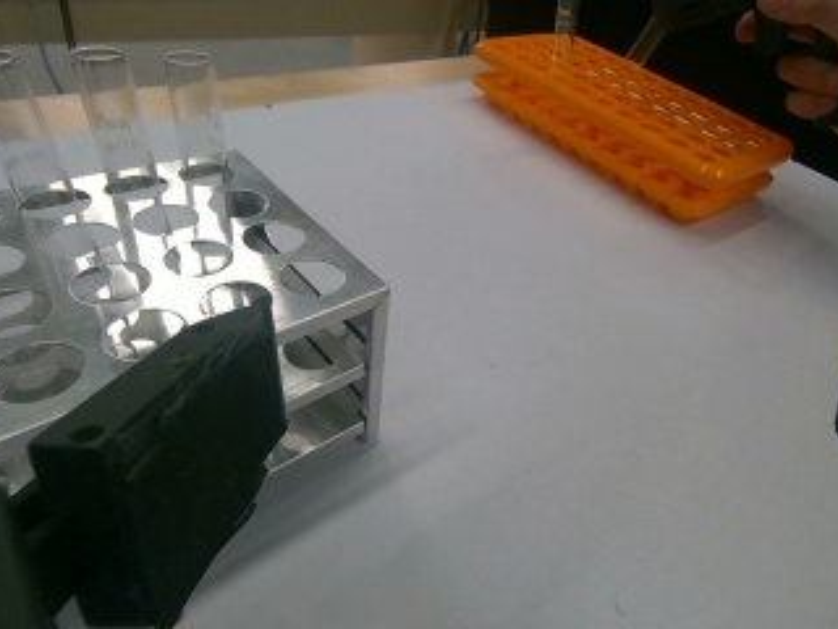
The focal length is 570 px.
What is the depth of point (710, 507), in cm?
22.4
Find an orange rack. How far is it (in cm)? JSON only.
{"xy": [674, 148], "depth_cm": 37.8}
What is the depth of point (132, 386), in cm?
6.5
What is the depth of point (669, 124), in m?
0.41
